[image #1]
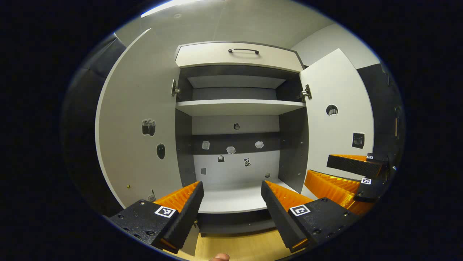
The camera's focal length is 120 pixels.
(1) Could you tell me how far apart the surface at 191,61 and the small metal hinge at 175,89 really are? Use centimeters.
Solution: Taking depth into account, the surface at 191,61 and the small metal hinge at 175,89 are 12.7cm apart.
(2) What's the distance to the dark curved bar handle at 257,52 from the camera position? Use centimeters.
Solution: The camera is separated from the dark curved bar handle at 257,52 by 30.7cm.
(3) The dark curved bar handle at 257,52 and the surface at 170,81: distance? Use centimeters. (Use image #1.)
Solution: In the real scene, the dark curved bar handle at 257,52 and the surface at 170,81 are separated by 31.4cm, point to point.
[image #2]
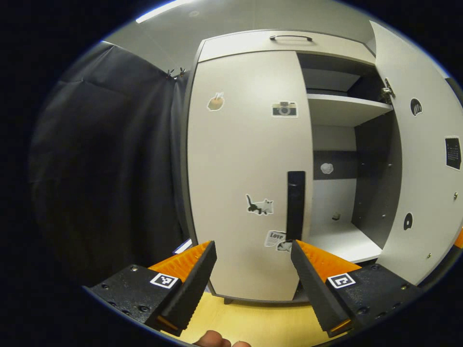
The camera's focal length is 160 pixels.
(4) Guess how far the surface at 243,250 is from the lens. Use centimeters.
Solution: The photo places the surface at 243,250 at a depth of 29.9cm.
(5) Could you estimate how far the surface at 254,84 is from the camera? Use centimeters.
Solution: The photo places the surface at 254,84 at a depth of 25.8cm.
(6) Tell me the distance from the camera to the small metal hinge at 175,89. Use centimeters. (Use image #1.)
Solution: Along the camera's viewing axis, the small metal hinge at 175,89 is 31.9cm out.
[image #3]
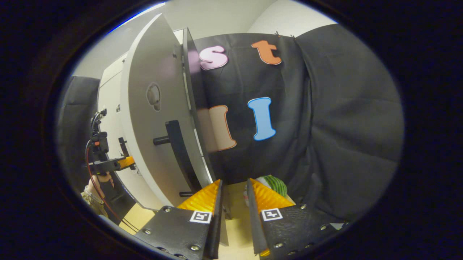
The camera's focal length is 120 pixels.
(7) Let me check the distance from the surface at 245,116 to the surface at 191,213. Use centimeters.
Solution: The distance of the surface at 245,116 from the surface at 191,213 is about 56.8cm.
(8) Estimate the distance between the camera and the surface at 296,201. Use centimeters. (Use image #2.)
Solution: The depth of the surface at 296,201 is 22.0cm.
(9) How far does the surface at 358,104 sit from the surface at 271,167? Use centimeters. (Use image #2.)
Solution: The real-world distance between the surface at 271,167 and the surface at 358,104 is approximately 27.8cm.
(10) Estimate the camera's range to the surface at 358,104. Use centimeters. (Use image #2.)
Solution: The surface at 358,104 has a depth from the camera of 22.2cm.
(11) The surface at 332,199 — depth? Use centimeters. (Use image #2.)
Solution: The surface at 332,199 lies at roughly 48.6cm from the camera.
